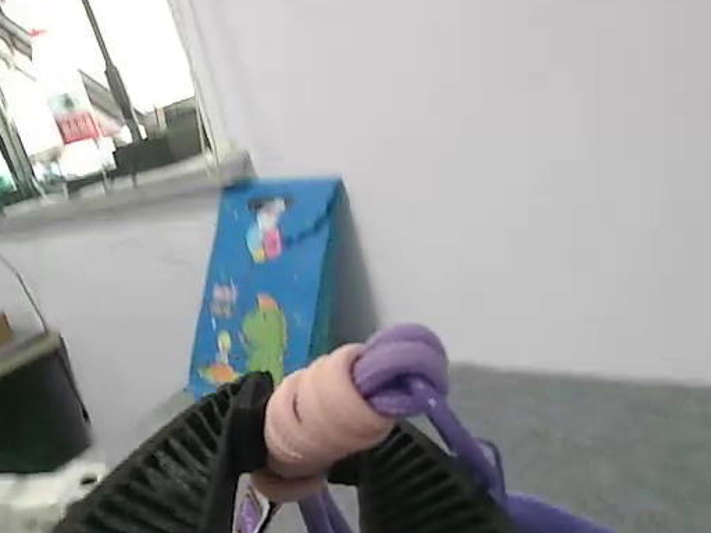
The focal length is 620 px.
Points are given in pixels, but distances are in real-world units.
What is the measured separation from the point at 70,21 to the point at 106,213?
1.173ft

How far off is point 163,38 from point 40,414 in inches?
38.79

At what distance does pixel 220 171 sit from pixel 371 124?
223mm

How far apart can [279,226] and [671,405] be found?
440mm

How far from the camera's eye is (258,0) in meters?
0.687

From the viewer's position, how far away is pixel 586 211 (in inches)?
21.59

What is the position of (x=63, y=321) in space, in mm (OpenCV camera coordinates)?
(-626, 118, 1331)

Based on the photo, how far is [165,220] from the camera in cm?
95.0

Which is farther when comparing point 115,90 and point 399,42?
point 115,90

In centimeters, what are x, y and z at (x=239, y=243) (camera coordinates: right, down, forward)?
(-14.5, -2.9, 77.7)

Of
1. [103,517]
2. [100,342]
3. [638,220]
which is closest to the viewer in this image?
[103,517]

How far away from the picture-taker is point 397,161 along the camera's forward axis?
25.54 inches

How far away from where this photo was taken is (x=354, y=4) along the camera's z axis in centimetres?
61.5

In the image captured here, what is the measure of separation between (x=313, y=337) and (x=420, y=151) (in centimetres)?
22.7

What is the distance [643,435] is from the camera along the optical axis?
1.627ft

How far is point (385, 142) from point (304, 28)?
5.85 inches

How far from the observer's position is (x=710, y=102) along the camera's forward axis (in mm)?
465

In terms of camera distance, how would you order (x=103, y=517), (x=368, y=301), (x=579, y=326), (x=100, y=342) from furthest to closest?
(x=100, y=342) > (x=368, y=301) > (x=579, y=326) > (x=103, y=517)

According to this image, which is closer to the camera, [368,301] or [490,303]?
[490,303]

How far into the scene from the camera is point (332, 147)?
2.282ft

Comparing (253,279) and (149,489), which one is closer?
(149,489)

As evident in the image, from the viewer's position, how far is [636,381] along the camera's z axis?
1.860 feet

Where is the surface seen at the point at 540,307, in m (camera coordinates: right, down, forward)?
(0.179, 0.040, 0.608)
